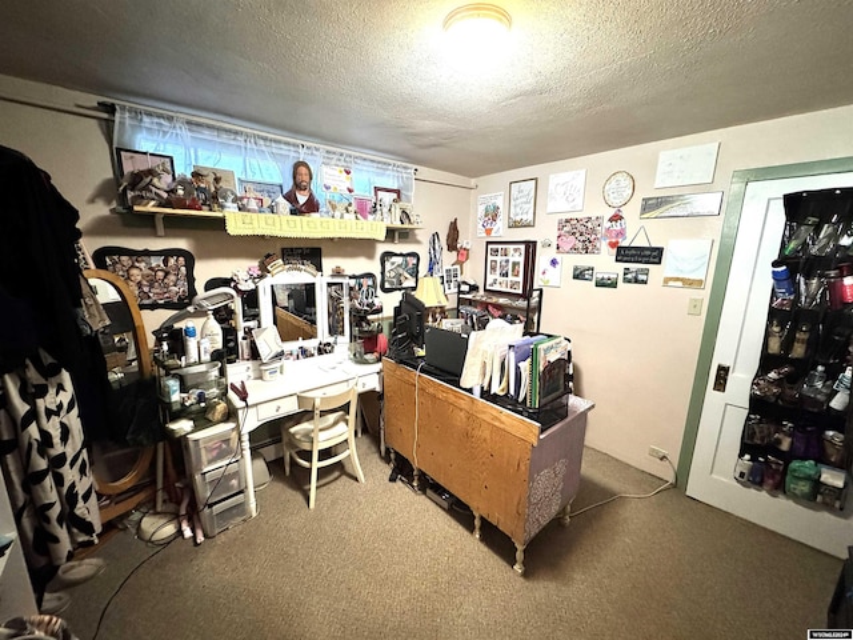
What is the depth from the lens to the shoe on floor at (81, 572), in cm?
152.8
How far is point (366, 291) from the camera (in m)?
2.67
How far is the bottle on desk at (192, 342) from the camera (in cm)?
182.0
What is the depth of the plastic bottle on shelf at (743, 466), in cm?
190.2
